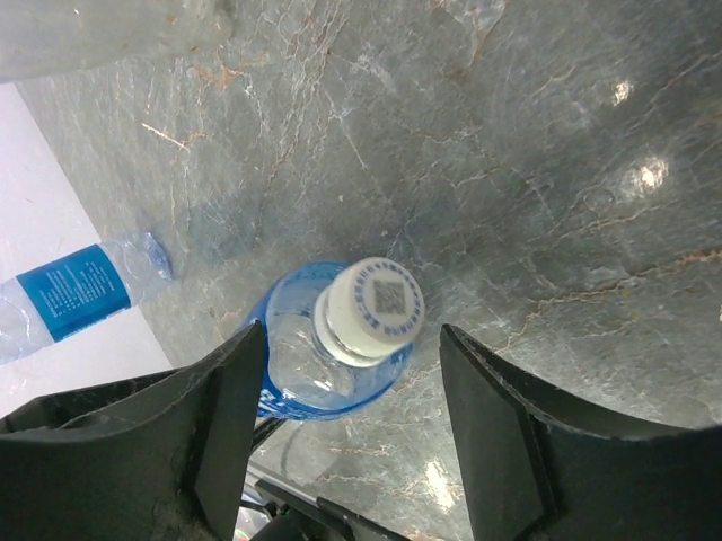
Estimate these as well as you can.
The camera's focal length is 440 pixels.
<question>If the gripper were lined up over the bottle at column 56, row 299 but meant to reach the white cap at column 367, row 331, which way should it shift in the image, right or left?</question>
<answer>Right.</answer>
<question>Tap the white cap at column 367, row 331 on its right side, camera view. Does the white cap at column 367, row 331 end up closer or farther, relative to the bottle at column 56, row 299?</question>
<answer>Closer.</answer>
